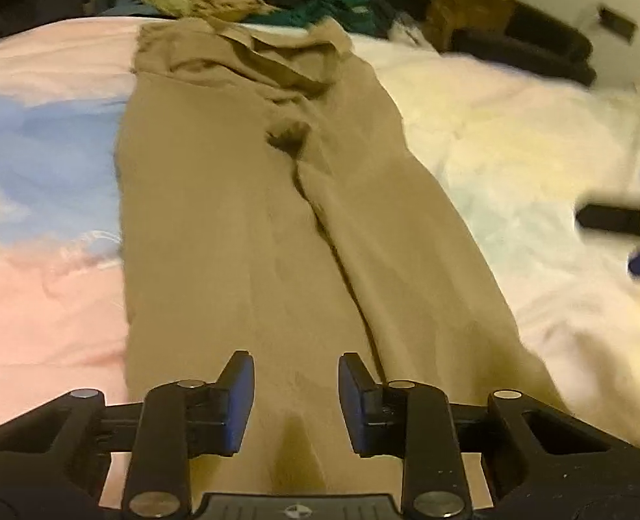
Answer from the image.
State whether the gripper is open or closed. The gripper is open, with a gap between its two jaws.
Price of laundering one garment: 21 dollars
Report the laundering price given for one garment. 21 dollars
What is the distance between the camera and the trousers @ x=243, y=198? 34.0 centimetres.
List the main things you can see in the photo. Tan trousers on a pastel-coloured bed cover, a black gripper, a blurry dark object at the right edge, and a pile of dark and coloured items in the background.
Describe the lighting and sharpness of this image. Warm indoor light, slightly soft focus
